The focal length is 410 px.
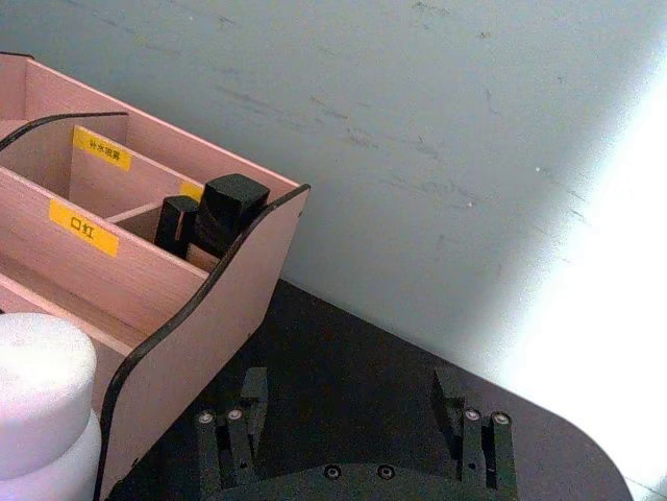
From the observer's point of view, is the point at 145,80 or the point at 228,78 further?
the point at 145,80

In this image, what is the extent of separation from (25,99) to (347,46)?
0.29 meters

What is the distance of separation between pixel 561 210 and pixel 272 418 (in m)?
0.29

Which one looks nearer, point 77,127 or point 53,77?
point 77,127

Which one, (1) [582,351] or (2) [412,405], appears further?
(1) [582,351]

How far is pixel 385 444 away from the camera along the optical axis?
0.997 feet

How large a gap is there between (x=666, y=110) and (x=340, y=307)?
33.2 centimetres

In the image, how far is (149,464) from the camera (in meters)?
0.23

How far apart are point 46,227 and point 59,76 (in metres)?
0.17

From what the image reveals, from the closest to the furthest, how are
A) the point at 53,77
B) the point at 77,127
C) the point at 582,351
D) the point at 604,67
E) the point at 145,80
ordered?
1. the point at 77,127
2. the point at 604,67
3. the point at 53,77
4. the point at 582,351
5. the point at 145,80

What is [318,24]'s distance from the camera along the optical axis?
0.36 meters

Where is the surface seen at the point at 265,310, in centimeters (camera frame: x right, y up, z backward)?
(-5.7, -5.2, -35.9)

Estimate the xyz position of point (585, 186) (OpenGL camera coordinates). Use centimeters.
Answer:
(21.6, 5.5, -34.6)

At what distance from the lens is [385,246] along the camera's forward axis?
415mm

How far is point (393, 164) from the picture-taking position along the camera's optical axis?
0.38 meters

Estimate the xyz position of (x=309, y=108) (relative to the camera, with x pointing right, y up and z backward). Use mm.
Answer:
(-21, 135, -388)

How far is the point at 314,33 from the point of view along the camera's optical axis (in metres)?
0.36

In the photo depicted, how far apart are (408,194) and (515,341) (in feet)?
0.60

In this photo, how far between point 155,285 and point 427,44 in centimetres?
28.5

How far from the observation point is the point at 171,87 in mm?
420

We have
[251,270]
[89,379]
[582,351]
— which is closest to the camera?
[89,379]

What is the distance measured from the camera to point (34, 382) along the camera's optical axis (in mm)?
97

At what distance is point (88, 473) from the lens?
0.12 meters
